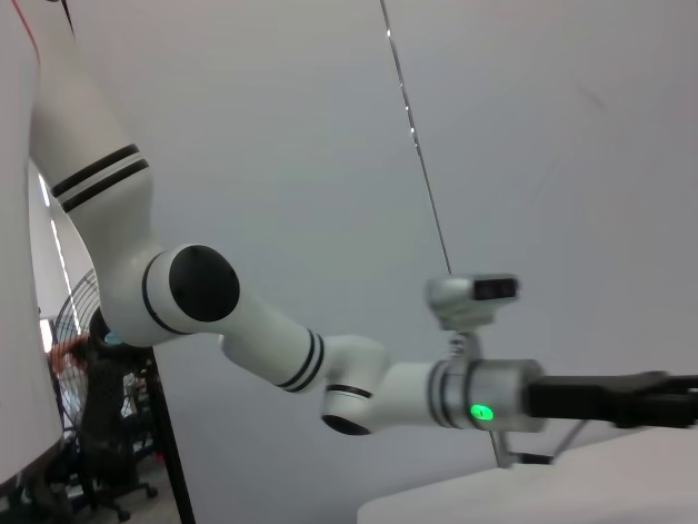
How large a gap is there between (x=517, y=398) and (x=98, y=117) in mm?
398

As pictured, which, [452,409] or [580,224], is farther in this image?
[580,224]

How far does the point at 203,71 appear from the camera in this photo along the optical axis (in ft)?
2.87

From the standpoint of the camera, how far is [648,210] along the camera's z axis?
0.88m

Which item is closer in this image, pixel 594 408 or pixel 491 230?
pixel 594 408

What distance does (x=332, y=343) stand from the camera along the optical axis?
2.128 ft

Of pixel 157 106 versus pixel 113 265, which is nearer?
pixel 113 265

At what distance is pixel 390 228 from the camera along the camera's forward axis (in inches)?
34.68

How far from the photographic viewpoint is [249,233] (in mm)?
878

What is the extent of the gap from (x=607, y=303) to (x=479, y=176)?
23.4cm

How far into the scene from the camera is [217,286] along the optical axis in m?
0.53

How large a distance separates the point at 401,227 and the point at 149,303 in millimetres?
428

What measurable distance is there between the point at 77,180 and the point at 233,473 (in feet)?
1.64

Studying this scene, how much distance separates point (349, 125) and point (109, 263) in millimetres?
436

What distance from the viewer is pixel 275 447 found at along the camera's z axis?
873 mm

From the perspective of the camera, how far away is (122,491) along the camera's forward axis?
3464 millimetres

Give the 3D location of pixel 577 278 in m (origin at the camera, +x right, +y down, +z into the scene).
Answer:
(0.298, 0.022, 0.880)

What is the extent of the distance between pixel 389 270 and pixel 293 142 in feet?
0.68

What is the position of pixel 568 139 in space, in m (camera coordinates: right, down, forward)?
(0.286, -0.159, 0.879)

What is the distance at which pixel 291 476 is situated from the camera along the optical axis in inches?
34.33

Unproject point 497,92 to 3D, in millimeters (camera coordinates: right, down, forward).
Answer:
(193, -220, 879)
